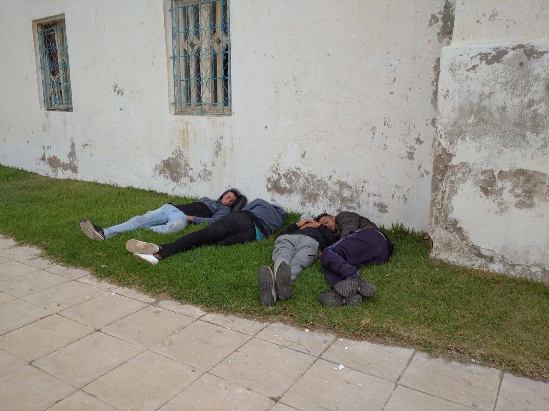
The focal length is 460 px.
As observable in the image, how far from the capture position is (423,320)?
3.20m

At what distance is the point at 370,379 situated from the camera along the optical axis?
104 inches

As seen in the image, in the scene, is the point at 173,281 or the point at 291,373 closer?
the point at 291,373

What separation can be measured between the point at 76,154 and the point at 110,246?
420cm

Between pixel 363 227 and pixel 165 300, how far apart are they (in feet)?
6.50

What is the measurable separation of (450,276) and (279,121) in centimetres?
275

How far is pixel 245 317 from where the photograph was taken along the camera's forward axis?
337 centimetres

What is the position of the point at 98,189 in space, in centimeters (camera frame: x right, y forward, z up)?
(-280, 728, 25)

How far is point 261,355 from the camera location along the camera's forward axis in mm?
2885

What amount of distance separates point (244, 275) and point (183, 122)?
10.8 ft

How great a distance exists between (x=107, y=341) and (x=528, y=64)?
3.68 meters

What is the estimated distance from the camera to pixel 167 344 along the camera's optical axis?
301 centimetres

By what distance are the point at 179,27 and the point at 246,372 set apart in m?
5.21

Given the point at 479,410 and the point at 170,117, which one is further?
the point at 170,117

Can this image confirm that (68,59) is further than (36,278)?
Yes

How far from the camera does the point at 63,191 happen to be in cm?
721

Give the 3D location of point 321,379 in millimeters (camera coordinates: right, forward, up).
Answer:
(271, 2639, -1006)

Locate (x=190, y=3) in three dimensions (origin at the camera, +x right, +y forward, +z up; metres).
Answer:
(-1.14, 6.23, 2.75)

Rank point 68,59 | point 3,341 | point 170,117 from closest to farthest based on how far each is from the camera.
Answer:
1. point 3,341
2. point 170,117
3. point 68,59

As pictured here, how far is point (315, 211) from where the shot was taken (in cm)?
553

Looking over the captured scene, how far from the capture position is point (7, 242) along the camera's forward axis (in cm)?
514

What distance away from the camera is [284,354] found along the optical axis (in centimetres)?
289

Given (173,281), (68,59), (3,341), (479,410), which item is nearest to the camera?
(479,410)
